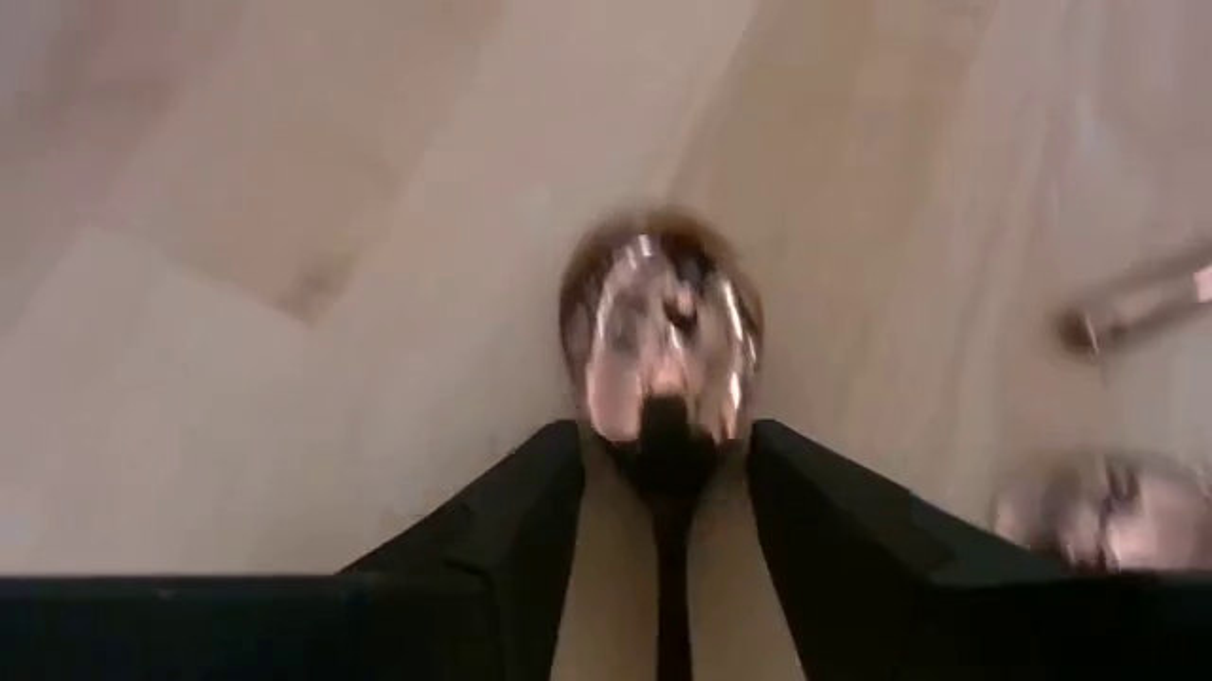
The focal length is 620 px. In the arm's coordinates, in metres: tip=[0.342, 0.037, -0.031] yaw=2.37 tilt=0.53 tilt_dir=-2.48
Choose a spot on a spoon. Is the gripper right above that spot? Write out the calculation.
Spoon: at (658, 330)
Going straight down, the gripper lands at: (667, 453)
Offset right in the image ≈ -0.005 m
Offset up in the image ≈ 0.018 m
Image right, in the arm's axes = (cos(yaw), sin(yaw)) = (cos(2.37), sin(2.37)) = (-0.717, 0.697)
Image up, in the arm's axes = (-sin(yaw), cos(yaw)) = (-0.697, -0.717)
Move = offset right × image right + offset up × image up = -0.005 × (-0.717, 0.697) + 0.018 × (-0.697, -0.717) = (-0.009, -0.016) m
Target = tip + move = (0.342, 0.037) + (-0.009, -0.016) = (0.333, 0.021) m
Distance to move = √((-0.009)² + (-0.016)²) = 0.018 m
Lined up (within 0.02 m)? 0.018 < 0.02, so yes
